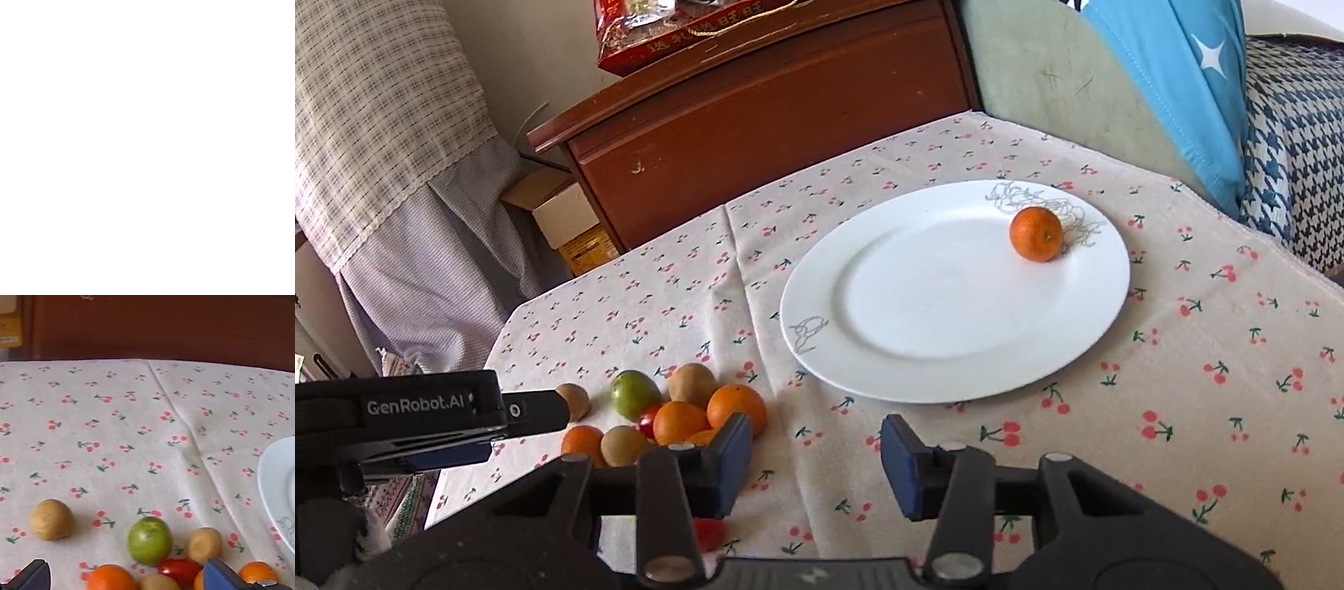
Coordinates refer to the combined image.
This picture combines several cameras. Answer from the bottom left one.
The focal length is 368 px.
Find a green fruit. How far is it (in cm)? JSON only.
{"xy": [149, 539], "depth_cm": 22.0}
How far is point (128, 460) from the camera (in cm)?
30.1
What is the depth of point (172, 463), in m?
0.304
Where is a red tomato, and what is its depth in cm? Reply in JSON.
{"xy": [178, 570], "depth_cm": 21.7}
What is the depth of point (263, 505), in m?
0.293
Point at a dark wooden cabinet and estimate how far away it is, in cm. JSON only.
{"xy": [176, 305], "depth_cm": 41.2}
